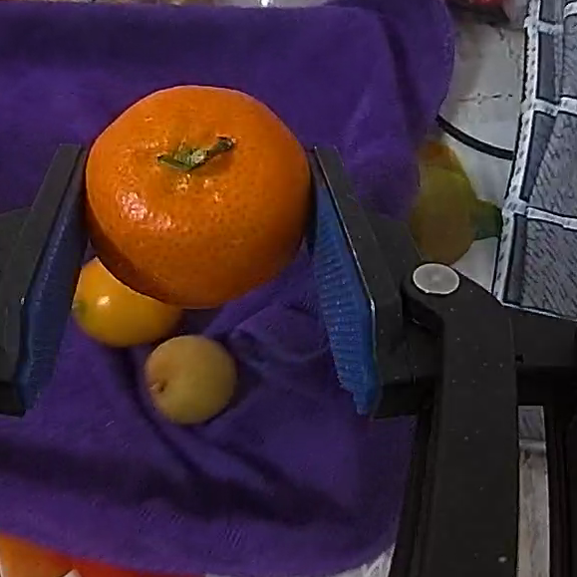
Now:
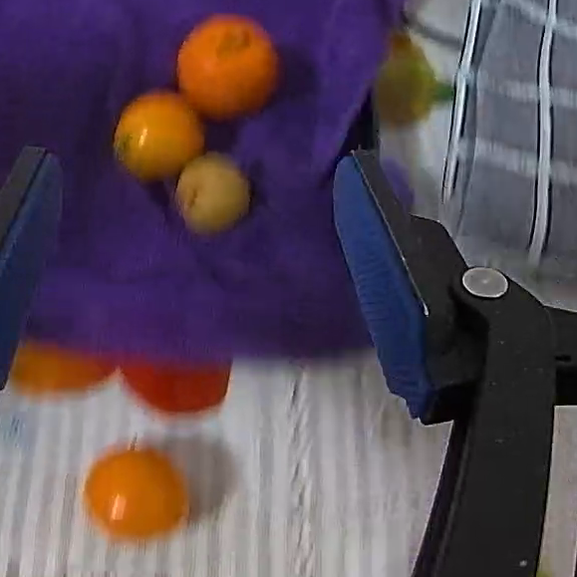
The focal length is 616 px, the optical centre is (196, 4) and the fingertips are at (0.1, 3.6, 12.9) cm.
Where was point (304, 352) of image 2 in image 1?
[290, 568]
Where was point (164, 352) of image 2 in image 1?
[125, 560]
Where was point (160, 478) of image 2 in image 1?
out of view
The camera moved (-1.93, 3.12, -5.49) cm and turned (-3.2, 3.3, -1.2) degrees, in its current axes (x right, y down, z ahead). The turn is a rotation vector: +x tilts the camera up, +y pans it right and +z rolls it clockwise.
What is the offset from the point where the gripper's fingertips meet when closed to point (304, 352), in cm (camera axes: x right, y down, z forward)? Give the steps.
Same point in image 1: (290, 568)
Lens distortion: too large to triangulate
Depth by eye ≈ 17.5 cm
Right of the camera ≈ 3.5 cm
Down from the camera ≈ 11.3 cm
From the fingertips = (right, down, depth) - fingertips = (3.5, 11.3, 17.5) - (0.1, 3.6, 12.9) = (3.4, 7.7, 4.6) cm
Between the fingers? no
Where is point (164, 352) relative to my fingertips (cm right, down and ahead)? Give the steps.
Same point in image 1: (125, 560)
Lens distortion: too large to triangulate
Depth by eye ≈ 18.1 cm
Right of the camera ≈ -1.0 cm
Down from the camera ≈ 11.5 cm
From the fingertips = (right, down, depth) - fingertips = (-1.0, 11.5, 18.1) - (0.1, 3.6, 12.9) = (-1.1, 7.9, 5.2) cm
Between the fingers? no
